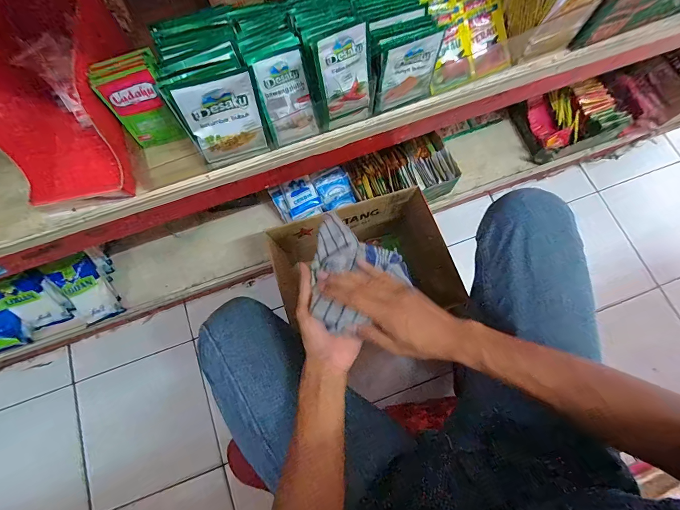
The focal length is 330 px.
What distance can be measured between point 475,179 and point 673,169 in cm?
60.1

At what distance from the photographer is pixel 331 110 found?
393mm

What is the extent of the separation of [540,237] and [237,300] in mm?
436

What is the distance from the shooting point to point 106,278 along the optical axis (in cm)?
78.6

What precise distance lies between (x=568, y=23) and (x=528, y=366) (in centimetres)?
43.0

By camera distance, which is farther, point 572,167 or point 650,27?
point 572,167

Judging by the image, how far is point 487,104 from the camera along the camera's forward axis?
88.1 centimetres

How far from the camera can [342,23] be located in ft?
1.183

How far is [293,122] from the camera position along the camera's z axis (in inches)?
16.12

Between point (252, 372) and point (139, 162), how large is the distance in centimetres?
30.8

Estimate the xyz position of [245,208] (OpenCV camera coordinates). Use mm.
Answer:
(-256, -127, 886)

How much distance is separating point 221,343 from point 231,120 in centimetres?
29.6

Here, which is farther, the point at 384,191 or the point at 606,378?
the point at 384,191

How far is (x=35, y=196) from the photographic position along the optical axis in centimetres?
38.2

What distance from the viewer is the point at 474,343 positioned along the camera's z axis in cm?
37.9

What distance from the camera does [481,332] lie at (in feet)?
1.267

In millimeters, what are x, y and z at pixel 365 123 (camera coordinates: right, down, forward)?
(34, -176, 435)

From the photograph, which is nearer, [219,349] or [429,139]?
[219,349]

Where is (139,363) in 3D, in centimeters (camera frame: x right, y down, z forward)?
(-58.1, 31.6, 94.4)

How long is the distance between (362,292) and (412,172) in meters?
0.497

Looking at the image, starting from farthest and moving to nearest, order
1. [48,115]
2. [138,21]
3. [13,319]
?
1. [13,319]
2. [138,21]
3. [48,115]

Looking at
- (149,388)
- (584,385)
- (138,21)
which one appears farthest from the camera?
(149,388)

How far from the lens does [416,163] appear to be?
2.622 ft
